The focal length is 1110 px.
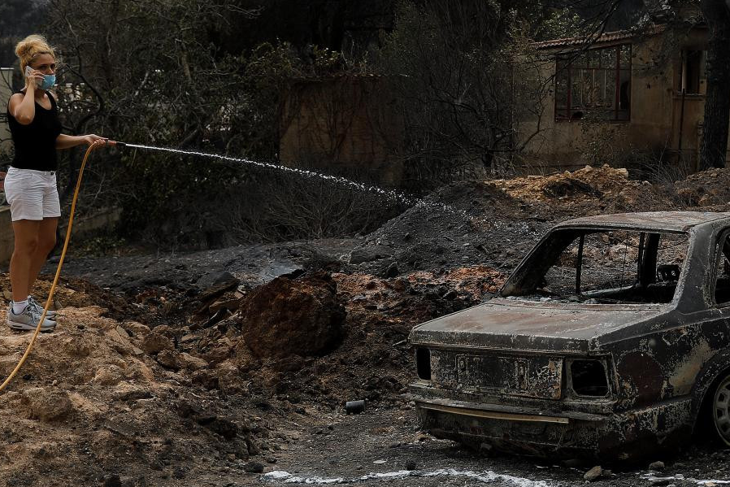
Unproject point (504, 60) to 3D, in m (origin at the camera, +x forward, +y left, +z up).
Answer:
(26.22, -3.29, 4.32)

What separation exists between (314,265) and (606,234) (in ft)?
13.6

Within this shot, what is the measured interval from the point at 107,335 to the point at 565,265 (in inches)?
254

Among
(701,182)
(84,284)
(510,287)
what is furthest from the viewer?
(701,182)

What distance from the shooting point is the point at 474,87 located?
25.9m

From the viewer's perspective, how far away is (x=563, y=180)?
1934 cm

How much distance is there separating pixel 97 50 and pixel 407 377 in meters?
19.0

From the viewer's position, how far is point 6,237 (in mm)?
23956

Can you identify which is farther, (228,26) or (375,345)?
(228,26)

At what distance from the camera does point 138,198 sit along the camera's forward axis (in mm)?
27406

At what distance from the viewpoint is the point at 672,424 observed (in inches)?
250

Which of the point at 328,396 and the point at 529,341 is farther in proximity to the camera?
the point at 328,396

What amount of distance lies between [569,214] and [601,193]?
5.77 feet

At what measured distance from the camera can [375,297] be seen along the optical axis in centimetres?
1269

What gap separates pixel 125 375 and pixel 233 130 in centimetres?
2012

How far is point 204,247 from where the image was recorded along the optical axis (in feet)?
89.0

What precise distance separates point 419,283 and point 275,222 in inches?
475

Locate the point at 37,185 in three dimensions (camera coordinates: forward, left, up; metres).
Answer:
(8.47, 2.51, 0.44)

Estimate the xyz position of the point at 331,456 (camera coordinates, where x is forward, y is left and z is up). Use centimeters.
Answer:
(795, 24, -154)

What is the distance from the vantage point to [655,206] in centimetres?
1802

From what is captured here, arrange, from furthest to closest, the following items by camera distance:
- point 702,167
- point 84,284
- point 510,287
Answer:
point 702,167 > point 84,284 > point 510,287

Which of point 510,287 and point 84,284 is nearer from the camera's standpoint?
point 510,287

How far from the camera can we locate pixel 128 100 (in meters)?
26.5
